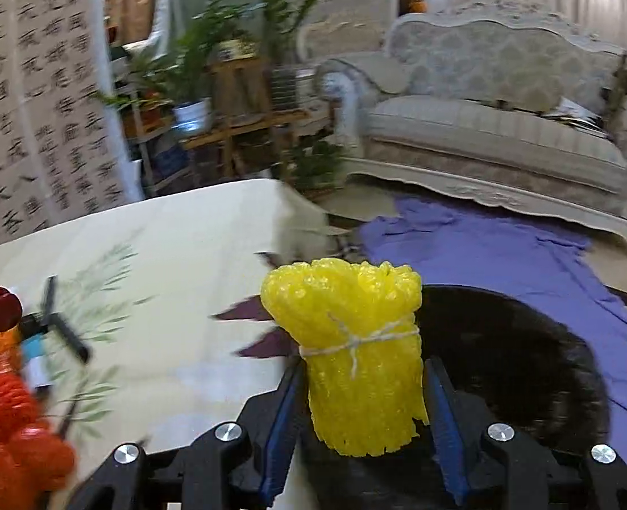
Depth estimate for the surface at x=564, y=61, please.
1.38 m
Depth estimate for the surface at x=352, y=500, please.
0.20 m
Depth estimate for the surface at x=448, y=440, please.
0.07 m
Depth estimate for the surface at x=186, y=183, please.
1.66 m
